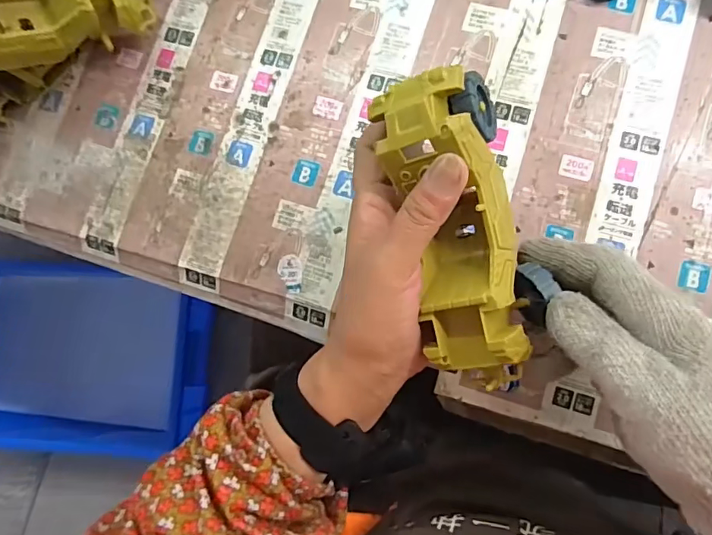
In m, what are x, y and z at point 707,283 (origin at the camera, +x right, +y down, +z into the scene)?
(0.244, 0.011, 0.309)

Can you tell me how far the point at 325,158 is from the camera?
393 millimetres

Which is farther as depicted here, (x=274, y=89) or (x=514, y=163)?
(x=274, y=89)

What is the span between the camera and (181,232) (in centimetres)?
42.0

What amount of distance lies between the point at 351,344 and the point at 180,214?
0.23m

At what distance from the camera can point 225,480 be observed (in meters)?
0.28

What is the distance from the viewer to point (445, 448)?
1.313 feet

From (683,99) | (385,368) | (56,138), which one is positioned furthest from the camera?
(56,138)

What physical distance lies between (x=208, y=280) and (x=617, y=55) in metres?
0.36

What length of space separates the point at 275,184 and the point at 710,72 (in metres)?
0.34

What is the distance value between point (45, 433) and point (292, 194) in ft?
4.40

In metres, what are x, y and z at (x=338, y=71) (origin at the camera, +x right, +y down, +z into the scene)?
(-0.011, -0.157, 0.400)

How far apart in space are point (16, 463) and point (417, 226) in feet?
5.02

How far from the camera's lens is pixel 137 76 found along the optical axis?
459 mm

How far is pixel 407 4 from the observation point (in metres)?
0.39

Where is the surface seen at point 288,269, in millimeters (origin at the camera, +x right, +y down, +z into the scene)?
(-49, 1, 388)

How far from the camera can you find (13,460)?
137.8 centimetres

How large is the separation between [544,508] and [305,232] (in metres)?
0.28

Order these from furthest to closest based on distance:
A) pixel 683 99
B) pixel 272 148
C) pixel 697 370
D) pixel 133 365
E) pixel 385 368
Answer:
1. pixel 133 365
2. pixel 272 148
3. pixel 683 99
4. pixel 385 368
5. pixel 697 370

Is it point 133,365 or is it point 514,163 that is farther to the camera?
point 133,365

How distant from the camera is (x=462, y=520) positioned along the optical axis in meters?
0.31

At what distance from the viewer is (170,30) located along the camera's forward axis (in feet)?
1.49

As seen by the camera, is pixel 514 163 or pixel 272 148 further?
pixel 272 148
